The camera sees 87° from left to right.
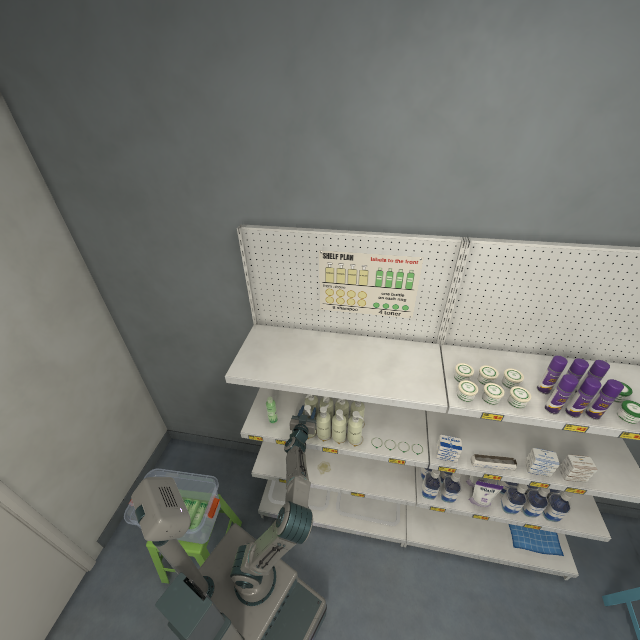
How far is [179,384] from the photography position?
2.217 metres

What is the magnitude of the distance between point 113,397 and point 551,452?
2.304 metres

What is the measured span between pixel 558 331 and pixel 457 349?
1.321 feet

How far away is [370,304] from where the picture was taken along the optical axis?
4.919 feet

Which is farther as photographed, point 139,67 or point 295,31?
point 139,67

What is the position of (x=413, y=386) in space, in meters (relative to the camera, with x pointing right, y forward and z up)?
(0.374, 1.344, -0.266)

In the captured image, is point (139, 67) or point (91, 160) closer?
point (139, 67)

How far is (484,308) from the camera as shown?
55.36 inches

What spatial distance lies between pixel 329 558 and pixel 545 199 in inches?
84.09

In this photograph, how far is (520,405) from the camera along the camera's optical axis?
1234mm

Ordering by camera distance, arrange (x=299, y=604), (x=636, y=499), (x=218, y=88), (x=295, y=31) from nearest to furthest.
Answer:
(x=295, y=31), (x=218, y=88), (x=636, y=499), (x=299, y=604)

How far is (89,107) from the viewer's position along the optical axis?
4.135ft

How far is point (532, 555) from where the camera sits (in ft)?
6.122

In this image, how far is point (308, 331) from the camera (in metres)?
1.632

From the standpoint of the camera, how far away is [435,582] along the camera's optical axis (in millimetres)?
1891

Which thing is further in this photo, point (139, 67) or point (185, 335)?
point (185, 335)

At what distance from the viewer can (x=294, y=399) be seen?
1.807 meters

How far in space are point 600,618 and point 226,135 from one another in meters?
2.923

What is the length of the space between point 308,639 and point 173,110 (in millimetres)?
2294

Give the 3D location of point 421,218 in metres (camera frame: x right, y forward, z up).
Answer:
(0.385, 1.274, 0.385)

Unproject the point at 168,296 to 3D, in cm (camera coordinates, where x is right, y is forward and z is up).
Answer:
(-79.5, 176.2, 12.3)

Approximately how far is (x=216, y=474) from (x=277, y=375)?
4.768 ft

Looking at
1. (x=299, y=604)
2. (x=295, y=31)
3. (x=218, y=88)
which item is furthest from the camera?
(x=299, y=604)
